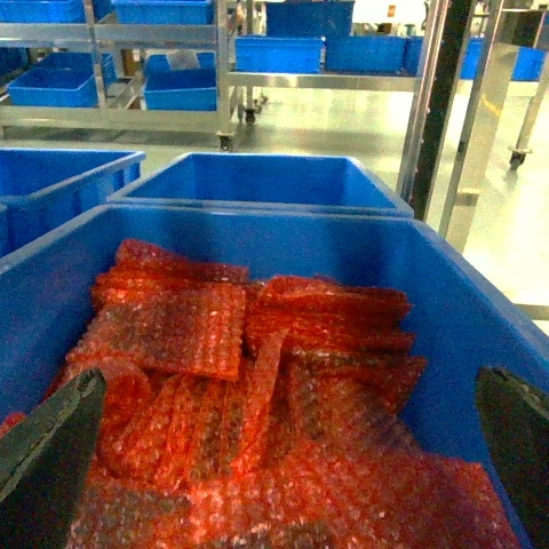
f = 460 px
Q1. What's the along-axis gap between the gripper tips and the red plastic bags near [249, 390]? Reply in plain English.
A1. Along the gripper's pointing direction, the red plastic bags near [249, 390] lie ahead of the fingertips by 167 mm.

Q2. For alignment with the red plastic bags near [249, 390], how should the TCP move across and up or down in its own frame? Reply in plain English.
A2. To center the red plastic bags near [249, 390] on the tool axis, the gripper moves 9 mm to the left and 158 mm down.

